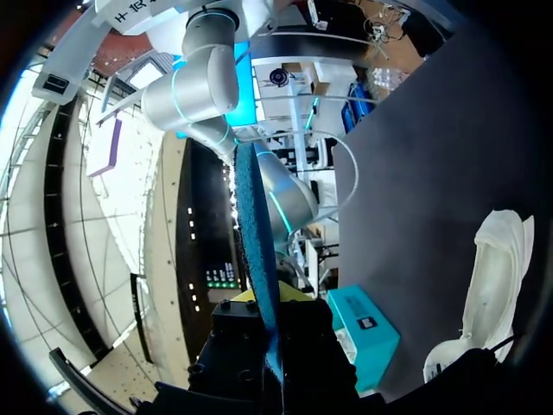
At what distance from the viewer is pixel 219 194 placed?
625.5cm

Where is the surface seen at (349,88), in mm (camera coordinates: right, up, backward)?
(835, 1376, -1577)

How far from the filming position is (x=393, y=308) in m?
0.397

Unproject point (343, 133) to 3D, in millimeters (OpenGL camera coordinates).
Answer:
(1065, 1213, -2509)

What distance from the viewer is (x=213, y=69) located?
0.209m

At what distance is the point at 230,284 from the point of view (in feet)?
22.000

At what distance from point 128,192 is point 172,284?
3.100m

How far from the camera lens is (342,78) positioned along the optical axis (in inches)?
55.34

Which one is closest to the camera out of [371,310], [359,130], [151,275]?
[371,310]

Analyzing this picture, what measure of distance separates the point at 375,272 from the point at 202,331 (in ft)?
22.667

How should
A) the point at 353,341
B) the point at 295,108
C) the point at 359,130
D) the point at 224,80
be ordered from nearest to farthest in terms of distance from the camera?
the point at 224,80, the point at 353,341, the point at 359,130, the point at 295,108

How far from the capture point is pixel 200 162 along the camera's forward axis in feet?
19.619

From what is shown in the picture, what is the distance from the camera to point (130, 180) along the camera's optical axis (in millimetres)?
4079

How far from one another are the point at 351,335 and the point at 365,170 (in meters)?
0.537

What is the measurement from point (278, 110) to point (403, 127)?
13.968ft

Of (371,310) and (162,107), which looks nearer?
(162,107)

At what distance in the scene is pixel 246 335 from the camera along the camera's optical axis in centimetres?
6.7

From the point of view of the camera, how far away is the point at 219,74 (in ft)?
0.711

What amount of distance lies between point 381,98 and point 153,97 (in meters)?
1.867

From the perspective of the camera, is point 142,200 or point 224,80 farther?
point 142,200

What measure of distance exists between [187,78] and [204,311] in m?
7.046

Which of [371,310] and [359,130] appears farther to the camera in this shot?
[359,130]

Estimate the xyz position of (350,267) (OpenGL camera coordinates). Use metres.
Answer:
(0.359, -0.264, -0.789)
